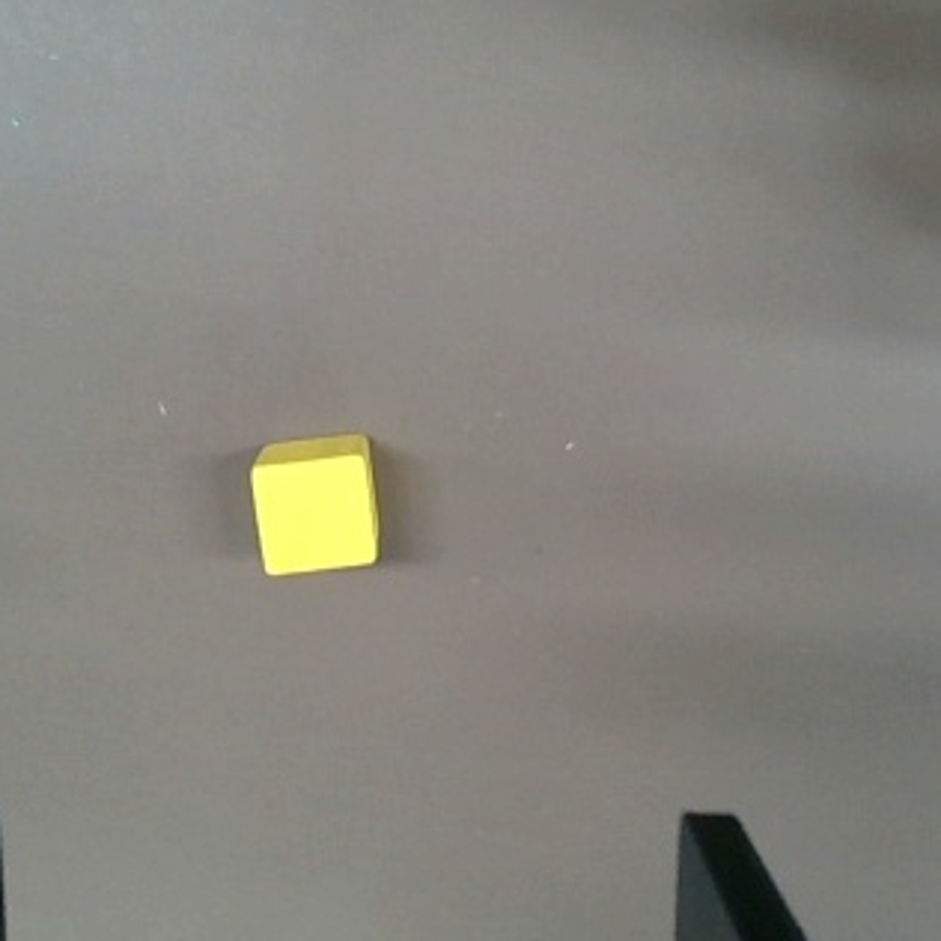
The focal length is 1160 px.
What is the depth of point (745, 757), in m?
0.58
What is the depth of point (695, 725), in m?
0.57
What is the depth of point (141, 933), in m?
0.60
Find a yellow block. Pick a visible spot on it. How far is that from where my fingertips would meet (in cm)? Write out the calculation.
Where the fingertips would meet: pixel (351, 841), depth ~ 16.4 cm
Yellow block: pixel (317, 510), depth ~ 50.0 cm
Ahead = object depth - fingertip depth = 50.0 - 16.4 = 33.6 cm
Right of the fingertips ~ -3.7 cm
Down from the fingertips ~ -2.1 cm
Straight-line distance = sqrt(ahead**2 + right**2 + down**2) = sqrt(33.6**2 + (-3.7)**2 + (-2.1)**2) = 33.9 cm
